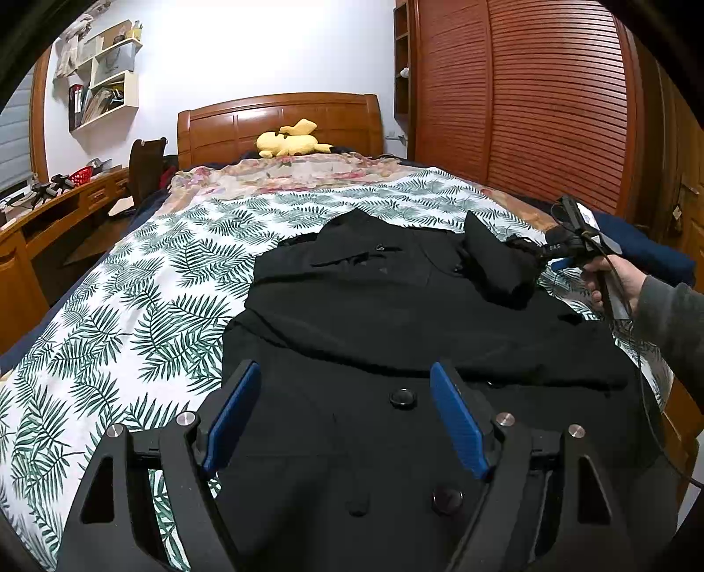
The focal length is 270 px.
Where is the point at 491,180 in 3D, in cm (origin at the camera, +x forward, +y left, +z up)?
(94.9, -61.2, 49.4)

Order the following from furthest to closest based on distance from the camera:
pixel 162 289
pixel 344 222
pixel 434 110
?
pixel 434 110 → pixel 344 222 → pixel 162 289

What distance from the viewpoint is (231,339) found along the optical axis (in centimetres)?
28.5

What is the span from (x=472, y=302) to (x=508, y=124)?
94.9cm

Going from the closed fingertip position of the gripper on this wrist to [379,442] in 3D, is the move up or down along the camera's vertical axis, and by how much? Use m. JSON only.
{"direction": "down", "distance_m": 0.072}

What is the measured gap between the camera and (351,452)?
0.173m

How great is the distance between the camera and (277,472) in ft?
0.520

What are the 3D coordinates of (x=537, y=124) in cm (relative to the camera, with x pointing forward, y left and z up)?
(64.1, -69.0, 62.2)

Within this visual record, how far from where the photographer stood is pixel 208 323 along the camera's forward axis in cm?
31.8

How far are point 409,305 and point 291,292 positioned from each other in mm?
147

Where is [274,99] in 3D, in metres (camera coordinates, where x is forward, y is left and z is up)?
(1.369, 0.459, 1.282)

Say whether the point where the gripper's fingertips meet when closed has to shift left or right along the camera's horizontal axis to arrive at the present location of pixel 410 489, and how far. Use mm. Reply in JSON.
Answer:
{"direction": "right", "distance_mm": 43}

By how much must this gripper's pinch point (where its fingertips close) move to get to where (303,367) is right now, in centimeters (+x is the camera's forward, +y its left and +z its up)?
(12.3, 4.1, -3.2)

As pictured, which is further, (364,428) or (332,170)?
(332,170)

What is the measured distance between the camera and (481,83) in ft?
2.607

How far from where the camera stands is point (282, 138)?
4.562ft

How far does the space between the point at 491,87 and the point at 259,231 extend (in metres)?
1.102

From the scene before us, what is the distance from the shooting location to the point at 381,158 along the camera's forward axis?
61.44 inches

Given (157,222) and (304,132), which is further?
(304,132)

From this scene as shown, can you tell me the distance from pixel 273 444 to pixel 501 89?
129.0 centimetres

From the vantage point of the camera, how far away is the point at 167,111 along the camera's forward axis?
1.194 m

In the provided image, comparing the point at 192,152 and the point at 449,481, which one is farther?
the point at 192,152

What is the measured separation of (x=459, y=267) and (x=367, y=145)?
1623mm

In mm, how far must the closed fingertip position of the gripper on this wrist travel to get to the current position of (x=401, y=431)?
96

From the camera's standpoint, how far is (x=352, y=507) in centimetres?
13.6

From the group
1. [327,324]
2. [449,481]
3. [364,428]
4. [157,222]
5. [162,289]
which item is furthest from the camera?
[157,222]

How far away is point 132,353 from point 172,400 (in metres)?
0.116
